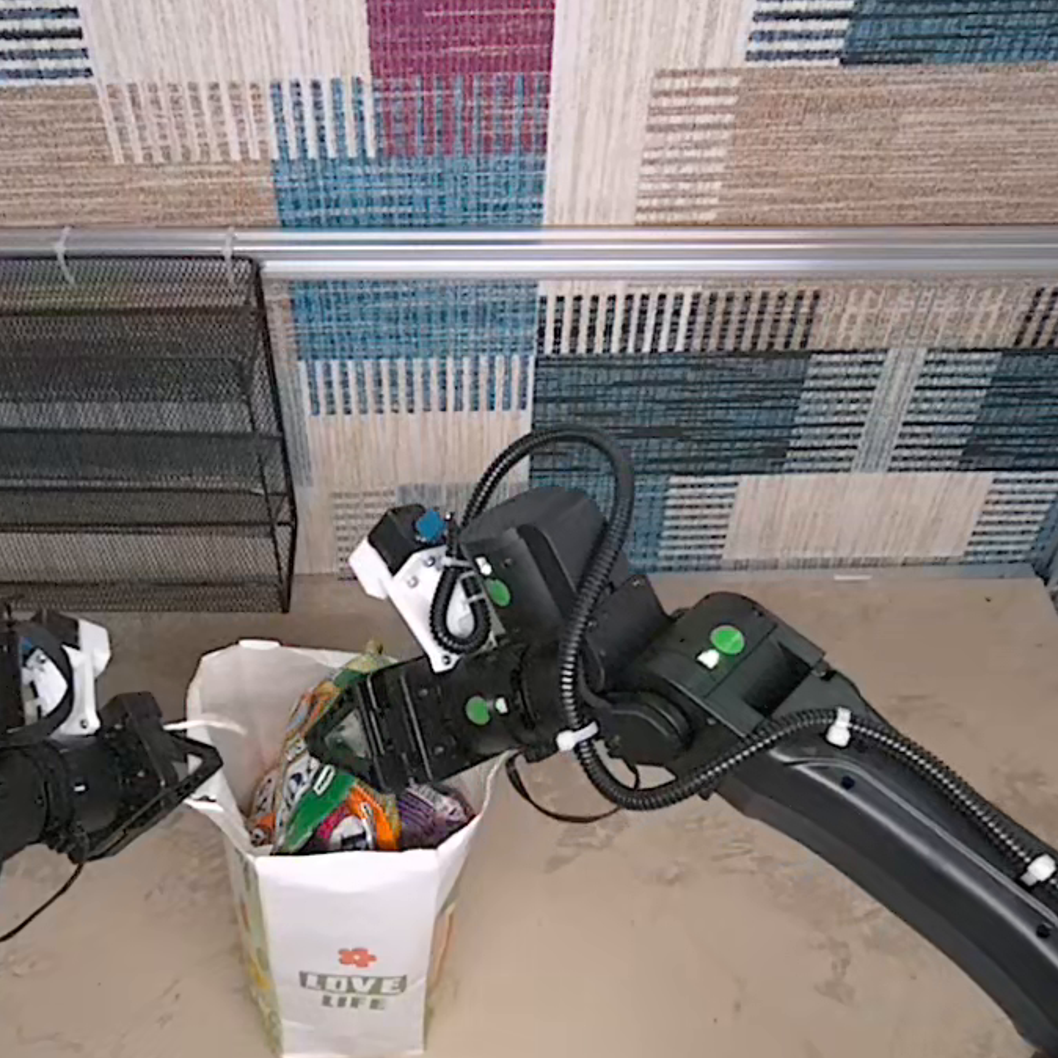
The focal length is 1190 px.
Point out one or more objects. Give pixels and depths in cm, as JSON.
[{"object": "black wire shelf rack", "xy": [47, 434], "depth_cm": 112.9}]
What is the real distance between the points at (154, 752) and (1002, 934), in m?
0.449
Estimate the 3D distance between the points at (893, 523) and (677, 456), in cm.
26.2
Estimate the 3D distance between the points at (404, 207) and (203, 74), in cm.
18.1
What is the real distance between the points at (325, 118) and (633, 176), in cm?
24.7
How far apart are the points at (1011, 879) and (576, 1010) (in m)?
0.501
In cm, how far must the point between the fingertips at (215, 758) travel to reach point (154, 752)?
10.3
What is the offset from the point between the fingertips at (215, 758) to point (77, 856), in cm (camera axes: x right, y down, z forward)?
-7.1, 5.6, -6.6
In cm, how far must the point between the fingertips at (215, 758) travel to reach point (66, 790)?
14.5
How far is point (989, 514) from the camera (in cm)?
124.1
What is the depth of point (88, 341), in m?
1.051
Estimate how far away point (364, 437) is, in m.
1.150
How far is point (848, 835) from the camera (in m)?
0.508
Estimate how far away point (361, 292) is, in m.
1.029
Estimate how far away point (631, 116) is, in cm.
91.4
